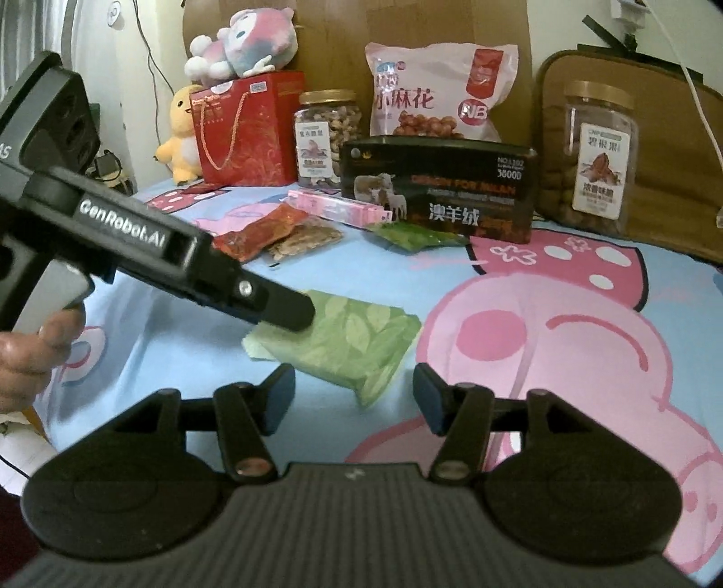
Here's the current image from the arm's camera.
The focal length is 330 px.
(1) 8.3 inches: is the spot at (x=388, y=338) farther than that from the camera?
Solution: No.
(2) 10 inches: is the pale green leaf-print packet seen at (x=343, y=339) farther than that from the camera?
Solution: No.
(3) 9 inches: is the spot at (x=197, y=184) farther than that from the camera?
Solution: Yes.
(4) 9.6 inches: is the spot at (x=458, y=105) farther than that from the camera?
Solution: Yes.
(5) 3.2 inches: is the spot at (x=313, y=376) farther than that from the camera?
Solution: Yes.
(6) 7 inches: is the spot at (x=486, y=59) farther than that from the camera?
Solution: Yes.
